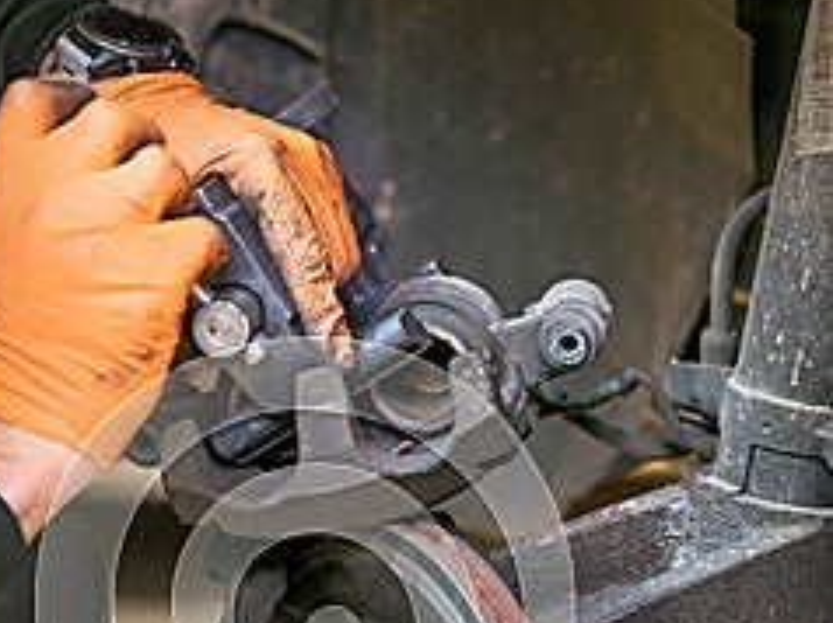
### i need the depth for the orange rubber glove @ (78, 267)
Estimated at 170cm.

